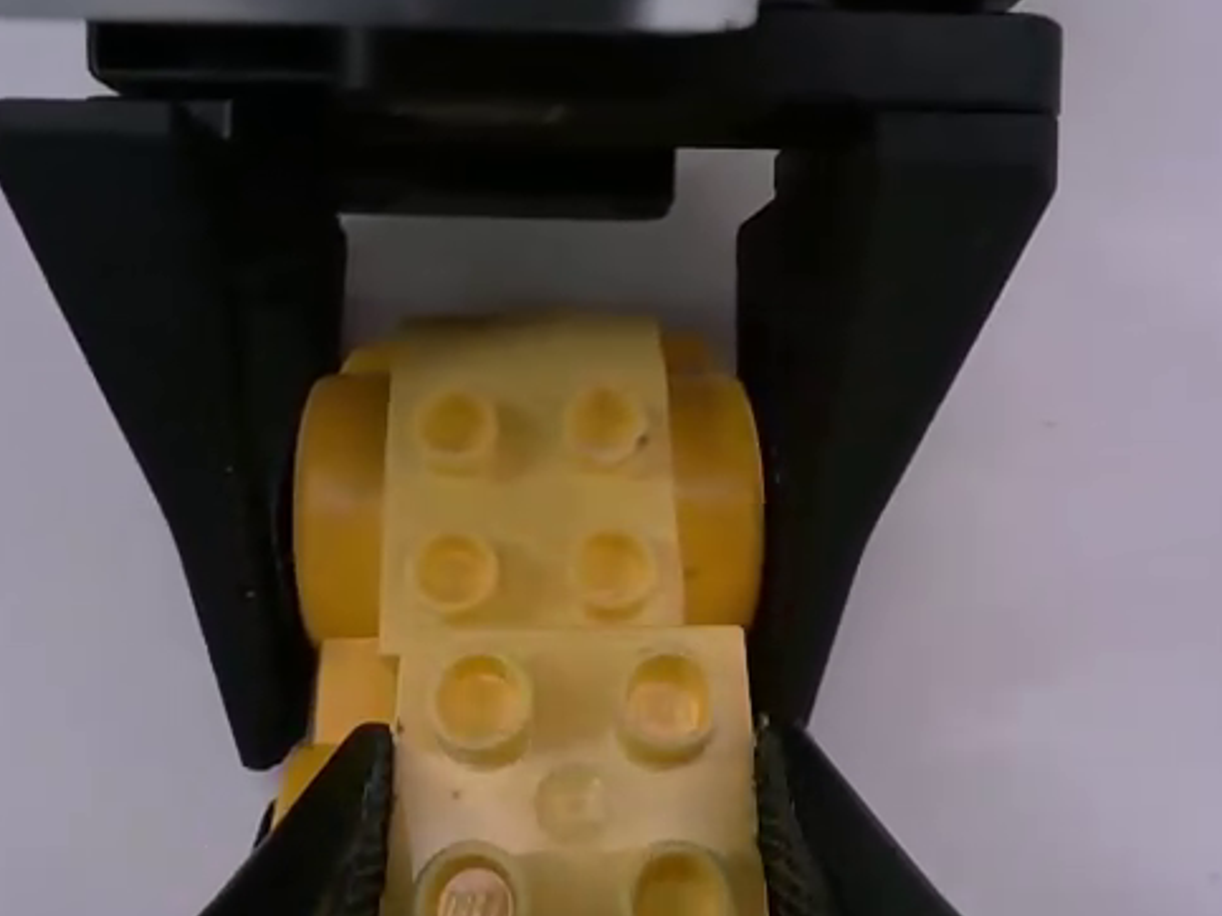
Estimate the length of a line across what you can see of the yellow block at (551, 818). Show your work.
Real span ≈ 3.1 cm
Edge pixels: (395, 818), (755, 818)
Apparent span = 755 - 395 = 360 px
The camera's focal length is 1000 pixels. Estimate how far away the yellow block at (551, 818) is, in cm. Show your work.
Depth = focal length · real span / apparent span = 1000 · 3.1 / 360 = 8.6 cm
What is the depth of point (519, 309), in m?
0.17
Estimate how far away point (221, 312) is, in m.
0.10
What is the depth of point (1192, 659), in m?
0.14
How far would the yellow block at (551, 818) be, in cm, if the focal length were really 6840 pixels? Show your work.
Depth = focal length · real span / apparent span = 6840 · 3.1 / 360 = 58.9 cm
